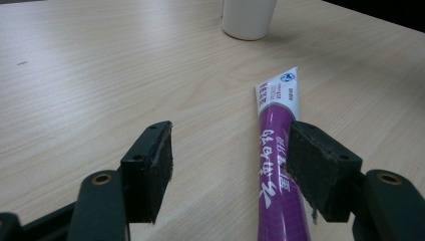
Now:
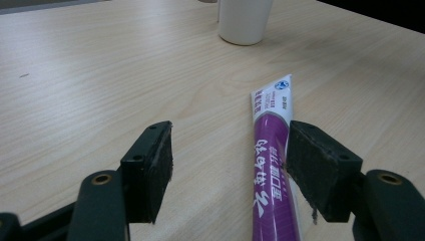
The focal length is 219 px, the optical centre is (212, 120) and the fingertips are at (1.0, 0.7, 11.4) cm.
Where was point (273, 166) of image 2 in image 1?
[280, 156]
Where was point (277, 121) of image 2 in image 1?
[283, 111]
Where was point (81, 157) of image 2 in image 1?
[78, 145]
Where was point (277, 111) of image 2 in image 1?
[283, 102]
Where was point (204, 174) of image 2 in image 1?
[207, 165]
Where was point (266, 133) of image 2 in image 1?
[272, 123]
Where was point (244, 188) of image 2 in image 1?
[248, 180]
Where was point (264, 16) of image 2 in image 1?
[268, 13]
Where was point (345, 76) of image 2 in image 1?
[350, 73]
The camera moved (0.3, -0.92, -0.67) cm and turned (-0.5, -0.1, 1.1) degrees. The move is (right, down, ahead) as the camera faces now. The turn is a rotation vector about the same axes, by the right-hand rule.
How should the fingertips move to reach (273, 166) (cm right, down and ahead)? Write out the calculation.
Same point in image 1: (280, 156)
Lens distortion: small
Corrected for the turn = (280, 156) rotated by (0.5, 0.1, -1.1) degrees = (281, 153)
Parallax in y = 153 - 166 = -13 px
Pixels from centre = 153 - 120 = 33 px
Depth = (focal length · move down - pixels from centre · move ahead) / parallax = (219 · (-0.92) - 33 · (-0.67)) / (-13) = (-201.48 - (-22.11)) / (-13) = -179.37 / (-13) = 13.8 cm
Right of the camera = (x - centre x) · depth / focal length = (273 - 212) · 13.8 / 219 = 3.8 cm
Down from the camera = (y - centre y) · depth / focal length = (166 - 120) · 13.8 / 219 = 2.9 cm
From the fingertips = (right, down, depth) - fingertips = (3.8, 2.9, 13.8) - (1.0, 0.7, 11.4) = (2.8, 2.2, 2.4) cm
Would closing now pinch that exact spot? no
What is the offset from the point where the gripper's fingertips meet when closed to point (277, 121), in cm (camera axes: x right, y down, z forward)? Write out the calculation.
Same point in image 1: (283, 111)
Lens distortion: small
Corrected for the turn = (283, 111) rotated by (0.5, 0.1, -1.1) degrees = (283, 108)
Parallax in y = 108 - 121 = -13 px
Pixels from centre = 108 - 120 = -12 px
Depth = (focal length · move down - pixels from centre · move ahead) / parallax = (219 · (-0.92) - (-12) · (-0.67)) / (-13) = (-201.48 - 8.04) / (-13) = -209.52 / (-13) = 16.1 cm
Right of the camera = (x - centre x) · depth / focal length = (277 - 212) · 16.1 / 219 = 4.8 cm
Down from the camera = (y - centre y) · depth / focal length = (121 - 120) · 16.1 / 219 = 0.1 cm
From the fingertips = (right, down, depth) - fingertips = (4.8, 0.1, 16.1) - (1.0, 0.7, 11.4) = (3.8, -0.6, 4.7) cm
Would closing now pinch that exact spot? no
